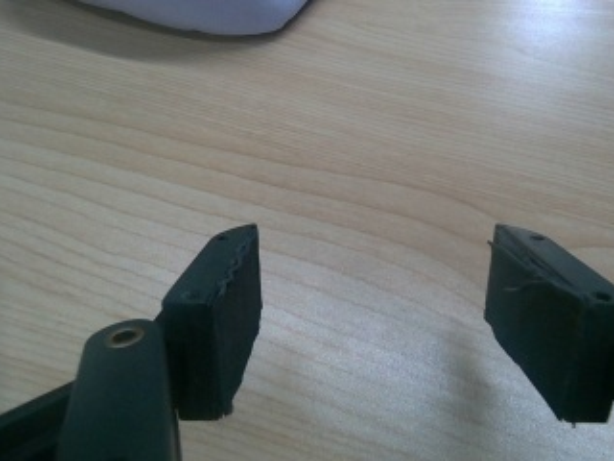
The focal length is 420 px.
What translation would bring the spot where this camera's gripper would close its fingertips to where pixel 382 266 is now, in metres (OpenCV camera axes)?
(0.008, 0.005, 0.025)

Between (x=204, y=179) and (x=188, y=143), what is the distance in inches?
0.91

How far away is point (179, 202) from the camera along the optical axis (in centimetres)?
16.2

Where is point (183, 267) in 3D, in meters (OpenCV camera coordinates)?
(-0.042, 0.013, 0.145)

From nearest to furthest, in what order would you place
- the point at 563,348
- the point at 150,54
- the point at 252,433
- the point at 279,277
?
1. the point at 563,348
2. the point at 252,433
3. the point at 279,277
4. the point at 150,54

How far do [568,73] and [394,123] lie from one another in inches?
3.32

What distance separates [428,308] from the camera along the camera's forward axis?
0.415 ft

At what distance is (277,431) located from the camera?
0.370 ft

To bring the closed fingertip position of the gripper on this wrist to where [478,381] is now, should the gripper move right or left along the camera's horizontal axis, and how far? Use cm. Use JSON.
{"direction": "right", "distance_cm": 3.0}

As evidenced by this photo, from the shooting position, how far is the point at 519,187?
14.7 cm

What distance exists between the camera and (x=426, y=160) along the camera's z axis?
0.521ft

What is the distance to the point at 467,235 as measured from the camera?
139 millimetres

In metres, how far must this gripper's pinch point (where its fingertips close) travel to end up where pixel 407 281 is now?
0.027

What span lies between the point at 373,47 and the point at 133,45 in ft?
0.419

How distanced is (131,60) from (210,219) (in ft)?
0.390

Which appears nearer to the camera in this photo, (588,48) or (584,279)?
(584,279)

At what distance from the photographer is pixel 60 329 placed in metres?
0.138

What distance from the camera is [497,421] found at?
0.350ft

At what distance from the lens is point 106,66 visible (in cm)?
22.0

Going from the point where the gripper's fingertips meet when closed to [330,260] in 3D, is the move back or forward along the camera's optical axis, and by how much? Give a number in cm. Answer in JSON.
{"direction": "forward", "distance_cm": 2.9}

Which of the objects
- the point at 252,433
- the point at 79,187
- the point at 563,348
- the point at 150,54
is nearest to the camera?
the point at 563,348

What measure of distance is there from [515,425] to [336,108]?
136 mm

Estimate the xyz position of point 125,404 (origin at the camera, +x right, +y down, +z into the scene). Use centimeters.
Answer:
(-2.3, 2.2, 5.4)

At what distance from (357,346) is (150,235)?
8.5 cm

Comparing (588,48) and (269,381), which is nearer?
(269,381)

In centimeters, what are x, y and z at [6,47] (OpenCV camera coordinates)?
(-16.4, -10.1, 24.1)

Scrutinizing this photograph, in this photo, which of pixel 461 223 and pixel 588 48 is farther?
pixel 588 48
